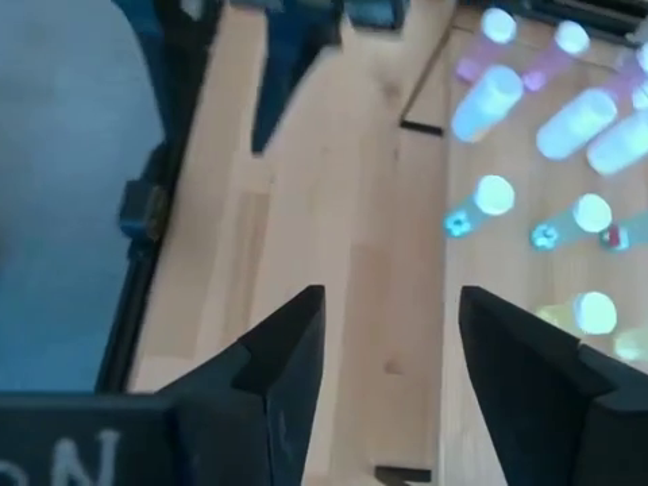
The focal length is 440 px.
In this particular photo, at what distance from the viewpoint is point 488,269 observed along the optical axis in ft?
1.088

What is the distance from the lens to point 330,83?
1.780 feet

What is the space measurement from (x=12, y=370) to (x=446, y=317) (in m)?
1.191

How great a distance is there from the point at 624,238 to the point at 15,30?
174.2cm

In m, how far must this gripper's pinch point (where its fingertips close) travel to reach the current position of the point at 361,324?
0.349

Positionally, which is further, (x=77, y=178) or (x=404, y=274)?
(x=77, y=178)

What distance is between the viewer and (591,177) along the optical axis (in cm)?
37.9

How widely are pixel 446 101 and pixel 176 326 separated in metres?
0.327

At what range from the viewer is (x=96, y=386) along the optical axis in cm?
39.6

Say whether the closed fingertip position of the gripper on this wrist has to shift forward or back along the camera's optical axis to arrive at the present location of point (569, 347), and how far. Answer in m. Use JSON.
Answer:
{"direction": "back", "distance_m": 0.035}

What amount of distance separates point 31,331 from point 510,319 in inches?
52.12

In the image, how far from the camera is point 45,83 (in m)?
1.364

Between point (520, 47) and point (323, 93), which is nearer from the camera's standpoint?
point (520, 47)

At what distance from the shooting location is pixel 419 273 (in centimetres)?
47.9

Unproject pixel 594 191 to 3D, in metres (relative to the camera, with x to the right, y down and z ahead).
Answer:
(0.240, -0.046, 0.374)

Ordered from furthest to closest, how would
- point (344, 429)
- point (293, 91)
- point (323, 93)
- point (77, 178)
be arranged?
1. point (77, 178)
2. point (323, 93)
3. point (344, 429)
4. point (293, 91)

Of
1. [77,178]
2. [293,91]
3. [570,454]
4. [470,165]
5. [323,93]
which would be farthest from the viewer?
[77,178]

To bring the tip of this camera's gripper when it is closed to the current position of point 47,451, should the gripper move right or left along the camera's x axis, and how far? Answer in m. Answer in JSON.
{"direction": "left", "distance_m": 0.038}

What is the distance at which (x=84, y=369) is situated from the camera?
113.0 cm

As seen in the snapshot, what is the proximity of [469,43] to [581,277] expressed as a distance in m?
0.235

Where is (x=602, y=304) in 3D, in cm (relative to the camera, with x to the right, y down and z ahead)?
(17.8, 3.9, 26.9)

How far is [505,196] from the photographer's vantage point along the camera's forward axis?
28.4 centimetres

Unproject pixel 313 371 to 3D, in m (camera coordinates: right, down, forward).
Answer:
(-0.002, 0.028, 0.095)

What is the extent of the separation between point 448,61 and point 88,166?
120.5cm

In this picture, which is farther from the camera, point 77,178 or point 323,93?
point 77,178

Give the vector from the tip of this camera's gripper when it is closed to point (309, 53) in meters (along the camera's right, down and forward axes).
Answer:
(-0.023, -0.117, 0.119)

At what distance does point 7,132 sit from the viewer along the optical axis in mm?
1297
